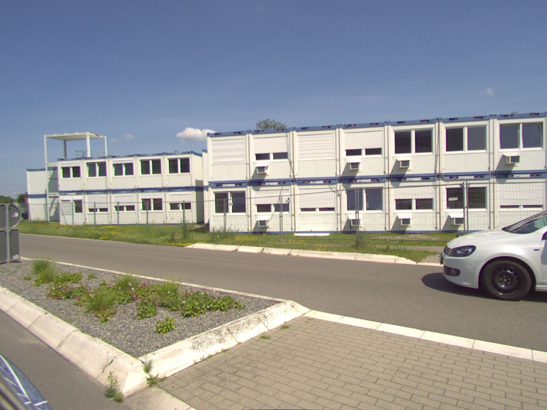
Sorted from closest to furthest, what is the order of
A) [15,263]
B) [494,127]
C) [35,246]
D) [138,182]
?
[15,263] → [35,246] → [494,127] → [138,182]

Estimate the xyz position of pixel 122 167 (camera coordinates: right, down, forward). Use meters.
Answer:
(-12.19, -2.97, 27.90)

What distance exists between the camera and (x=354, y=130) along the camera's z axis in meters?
17.5

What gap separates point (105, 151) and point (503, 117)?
1335 inches

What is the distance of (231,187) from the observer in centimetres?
1901

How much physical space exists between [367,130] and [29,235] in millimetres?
18973

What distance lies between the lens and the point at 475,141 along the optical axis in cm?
2158

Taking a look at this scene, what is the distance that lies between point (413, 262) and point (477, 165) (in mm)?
11098

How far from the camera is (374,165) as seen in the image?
1731cm

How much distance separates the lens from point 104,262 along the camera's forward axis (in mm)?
9362

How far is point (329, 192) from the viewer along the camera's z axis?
58.6ft

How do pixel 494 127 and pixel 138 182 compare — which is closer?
pixel 494 127

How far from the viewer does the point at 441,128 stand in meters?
16.6

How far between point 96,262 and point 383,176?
13.3 metres

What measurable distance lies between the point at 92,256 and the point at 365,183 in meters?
12.6

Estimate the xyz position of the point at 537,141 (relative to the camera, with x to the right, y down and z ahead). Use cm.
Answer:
(1310, -305, 1650)

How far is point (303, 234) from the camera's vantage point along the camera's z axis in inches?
713

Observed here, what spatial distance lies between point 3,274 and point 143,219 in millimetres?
21049

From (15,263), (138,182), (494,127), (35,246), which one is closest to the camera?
(15,263)

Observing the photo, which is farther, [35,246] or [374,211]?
[374,211]

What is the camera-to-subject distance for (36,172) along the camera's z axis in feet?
122

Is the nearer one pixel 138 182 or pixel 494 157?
pixel 494 157

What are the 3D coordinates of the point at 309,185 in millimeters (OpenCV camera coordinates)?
(1907, -1015, 18056)
